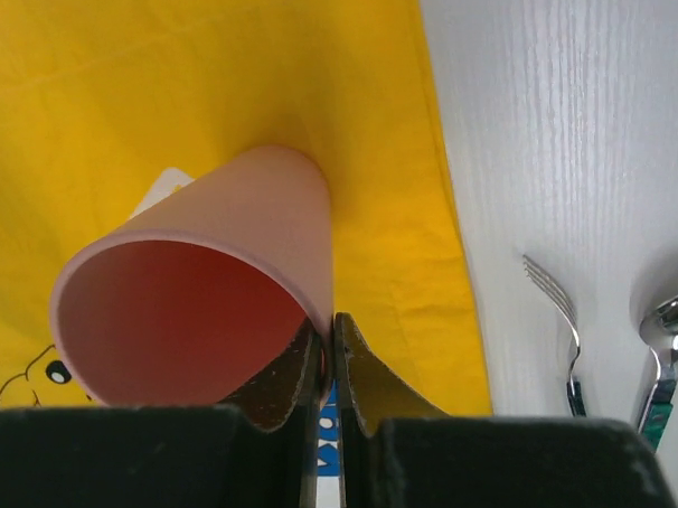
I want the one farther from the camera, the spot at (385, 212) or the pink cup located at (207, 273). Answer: It would be the spot at (385, 212).
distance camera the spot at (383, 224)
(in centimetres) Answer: 24.0 centimeters.
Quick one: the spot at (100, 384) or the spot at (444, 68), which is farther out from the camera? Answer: Farther: the spot at (444, 68)
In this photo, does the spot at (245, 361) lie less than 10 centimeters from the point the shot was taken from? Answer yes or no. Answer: No.
